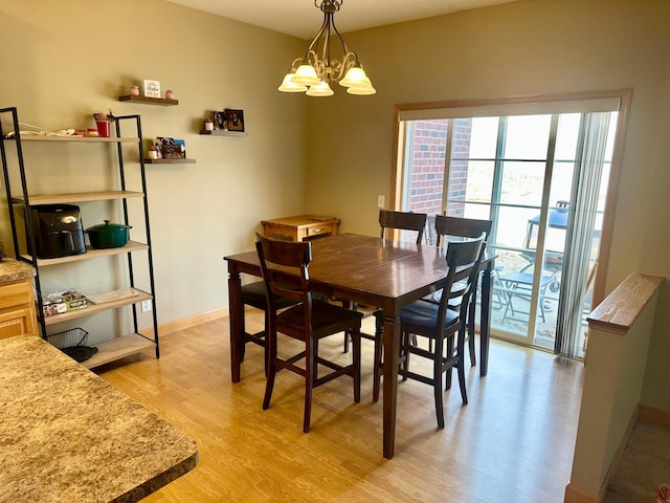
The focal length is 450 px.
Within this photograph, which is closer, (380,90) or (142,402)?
(142,402)

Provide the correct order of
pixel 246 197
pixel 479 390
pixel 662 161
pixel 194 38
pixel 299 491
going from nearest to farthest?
pixel 299 491 → pixel 662 161 → pixel 479 390 → pixel 194 38 → pixel 246 197

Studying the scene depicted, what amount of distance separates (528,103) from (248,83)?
2421 mm

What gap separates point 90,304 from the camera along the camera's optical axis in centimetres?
306

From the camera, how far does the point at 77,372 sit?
46.5 inches

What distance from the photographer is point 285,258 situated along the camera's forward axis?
2354mm

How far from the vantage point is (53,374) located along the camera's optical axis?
3.83 ft

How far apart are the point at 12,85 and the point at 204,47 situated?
4.88 feet

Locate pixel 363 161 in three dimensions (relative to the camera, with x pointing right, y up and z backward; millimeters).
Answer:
(284, 883, -4438)

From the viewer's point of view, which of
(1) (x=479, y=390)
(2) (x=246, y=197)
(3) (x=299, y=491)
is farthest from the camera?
(2) (x=246, y=197)

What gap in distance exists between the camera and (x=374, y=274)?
2.57m

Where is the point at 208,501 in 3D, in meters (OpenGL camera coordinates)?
(-0.57, -1.12, -2.02)

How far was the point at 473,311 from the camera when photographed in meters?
3.15

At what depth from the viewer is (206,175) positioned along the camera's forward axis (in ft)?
13.0

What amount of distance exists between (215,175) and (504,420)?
2.99 meters

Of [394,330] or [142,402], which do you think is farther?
[142,402]

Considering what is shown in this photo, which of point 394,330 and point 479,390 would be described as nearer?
point 394,330

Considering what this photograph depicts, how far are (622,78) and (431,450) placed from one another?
2.69m

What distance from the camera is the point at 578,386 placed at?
3084 mm

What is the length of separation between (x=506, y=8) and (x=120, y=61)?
2.88 m

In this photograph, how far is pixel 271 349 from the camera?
263 centimetres

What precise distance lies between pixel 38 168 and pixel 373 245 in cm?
232

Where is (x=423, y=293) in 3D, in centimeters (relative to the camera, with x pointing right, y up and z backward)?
(47, -22, -237)
